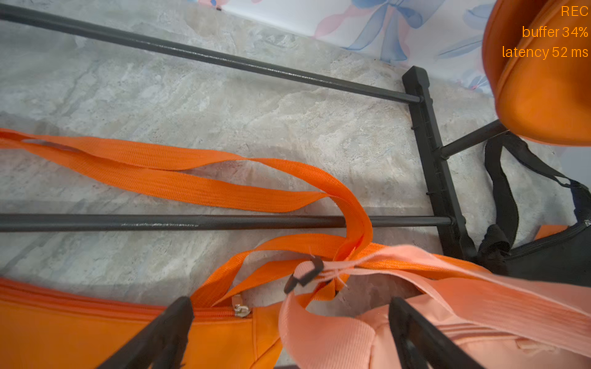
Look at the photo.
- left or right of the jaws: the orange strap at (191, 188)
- left
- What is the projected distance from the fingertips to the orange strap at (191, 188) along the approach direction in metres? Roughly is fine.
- 0.12 m
